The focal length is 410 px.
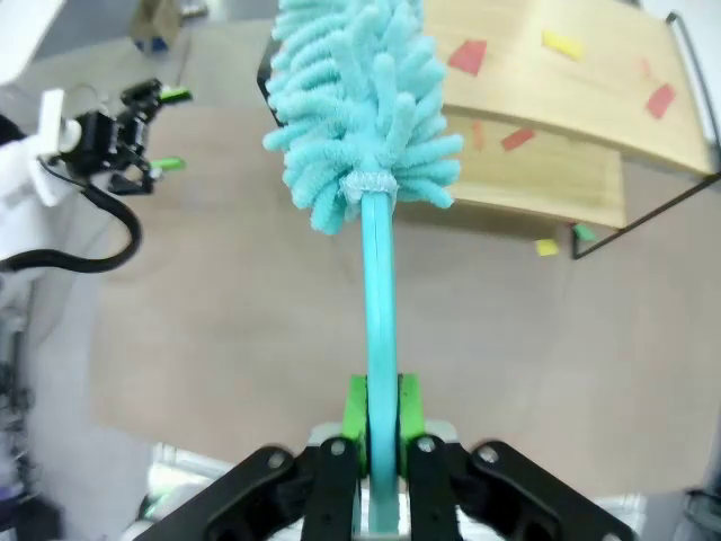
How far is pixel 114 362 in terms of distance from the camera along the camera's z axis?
0.60m

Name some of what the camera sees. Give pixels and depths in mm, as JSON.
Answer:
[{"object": "shelf", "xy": [563, 107], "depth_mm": 268}]

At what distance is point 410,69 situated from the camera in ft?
0.39

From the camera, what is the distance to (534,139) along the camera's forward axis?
1.492 ft

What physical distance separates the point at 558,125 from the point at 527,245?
0.35m

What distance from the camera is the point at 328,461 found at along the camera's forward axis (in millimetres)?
98

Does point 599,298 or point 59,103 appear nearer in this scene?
point 59,103

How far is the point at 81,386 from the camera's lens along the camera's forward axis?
147.8 cm

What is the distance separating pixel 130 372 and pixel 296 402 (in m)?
0.29

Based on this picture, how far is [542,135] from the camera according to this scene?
455 mm

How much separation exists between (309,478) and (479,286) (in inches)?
20.87

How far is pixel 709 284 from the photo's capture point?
0.56 meters

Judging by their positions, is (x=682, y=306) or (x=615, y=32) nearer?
(x=615, y=32)

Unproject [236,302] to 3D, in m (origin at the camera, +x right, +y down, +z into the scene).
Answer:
(-0.189, 0.036, 0.605)

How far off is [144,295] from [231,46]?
1627 millimetres

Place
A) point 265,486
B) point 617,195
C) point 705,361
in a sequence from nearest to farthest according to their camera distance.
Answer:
point 265,486, point 617,195, point 705,361

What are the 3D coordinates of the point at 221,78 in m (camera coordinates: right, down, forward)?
(-0.648, -0.947, 1.676)

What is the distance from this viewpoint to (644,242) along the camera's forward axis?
0.58 m
